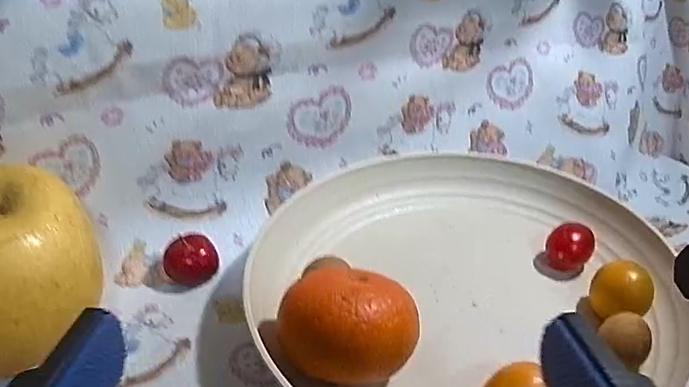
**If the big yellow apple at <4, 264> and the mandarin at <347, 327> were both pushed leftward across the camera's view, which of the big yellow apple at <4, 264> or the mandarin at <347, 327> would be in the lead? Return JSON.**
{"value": "the big yellow apple"}

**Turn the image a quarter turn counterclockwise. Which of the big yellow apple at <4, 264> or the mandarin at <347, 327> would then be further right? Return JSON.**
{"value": "the mandarin"}

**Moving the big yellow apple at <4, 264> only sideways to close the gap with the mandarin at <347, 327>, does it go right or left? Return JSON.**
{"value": "right"}

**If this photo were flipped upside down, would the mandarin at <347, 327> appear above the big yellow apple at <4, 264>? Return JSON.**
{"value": "yes"}

